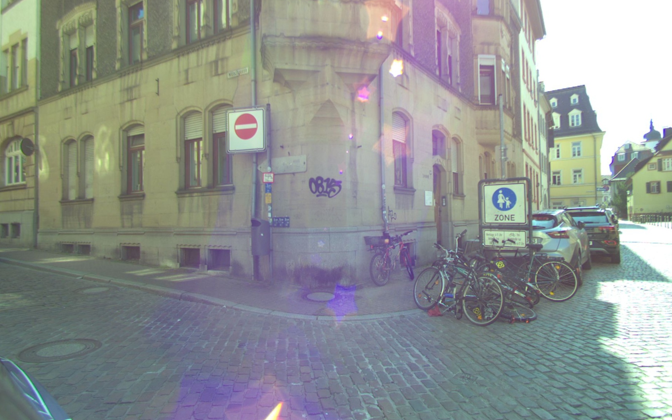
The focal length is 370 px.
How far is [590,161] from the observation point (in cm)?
3933

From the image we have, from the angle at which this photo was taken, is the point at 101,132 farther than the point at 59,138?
No

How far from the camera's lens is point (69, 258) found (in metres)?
10.2

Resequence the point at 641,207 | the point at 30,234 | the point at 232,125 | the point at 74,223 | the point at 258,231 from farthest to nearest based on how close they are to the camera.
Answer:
the point at 641,207 > the point at 30,234 > the point at 74,223 > the point at 232,125 > the point at 258,231

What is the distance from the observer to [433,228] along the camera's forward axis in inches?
414

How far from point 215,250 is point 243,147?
8.27 ft

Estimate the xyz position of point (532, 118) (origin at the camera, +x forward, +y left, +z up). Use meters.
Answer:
(26.58, -13.99, 6.36)

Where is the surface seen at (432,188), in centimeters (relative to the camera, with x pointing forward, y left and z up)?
(1068, -276, 61)

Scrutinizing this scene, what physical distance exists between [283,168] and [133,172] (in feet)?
18.7

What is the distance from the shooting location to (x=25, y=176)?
43.4 feet

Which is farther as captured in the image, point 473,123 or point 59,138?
point 473,123

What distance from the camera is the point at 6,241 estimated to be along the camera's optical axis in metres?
13.4

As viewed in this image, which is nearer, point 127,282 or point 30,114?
point 127,282

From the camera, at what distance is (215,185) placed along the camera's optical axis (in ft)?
28.3

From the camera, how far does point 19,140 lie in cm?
1365

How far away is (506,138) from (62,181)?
1625cm

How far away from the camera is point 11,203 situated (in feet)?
43.6

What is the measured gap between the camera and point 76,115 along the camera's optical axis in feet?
37.0

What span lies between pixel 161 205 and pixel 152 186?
0.63 meters

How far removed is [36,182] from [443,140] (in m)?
14.0

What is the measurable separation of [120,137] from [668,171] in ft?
208

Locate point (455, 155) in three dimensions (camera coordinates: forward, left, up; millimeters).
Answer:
(12879, -4146, 1825)

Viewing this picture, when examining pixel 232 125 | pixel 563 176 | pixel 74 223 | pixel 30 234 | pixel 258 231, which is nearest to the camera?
pixel 258 231
